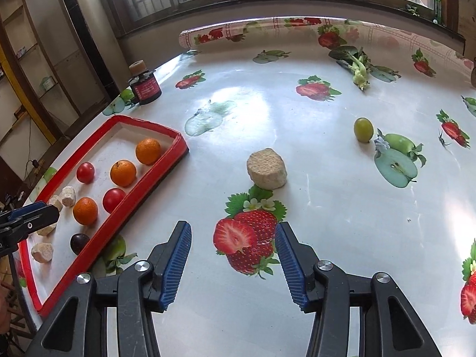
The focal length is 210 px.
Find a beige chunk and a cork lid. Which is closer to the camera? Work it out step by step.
Beige chunk: at (266, 169), depth: about 18.7 cm
Cork lid: at (138, 67), depth: about 34.7 cm
Depths: 18.7 < 34.7
Closer: beige chunk
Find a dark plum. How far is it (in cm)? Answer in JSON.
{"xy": [80, 242], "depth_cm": 18.0}
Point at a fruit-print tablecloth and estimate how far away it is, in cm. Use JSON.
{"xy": [326, 197], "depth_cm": 18.3}
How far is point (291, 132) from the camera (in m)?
0.248
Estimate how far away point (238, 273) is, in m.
0.157
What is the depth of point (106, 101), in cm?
177.0
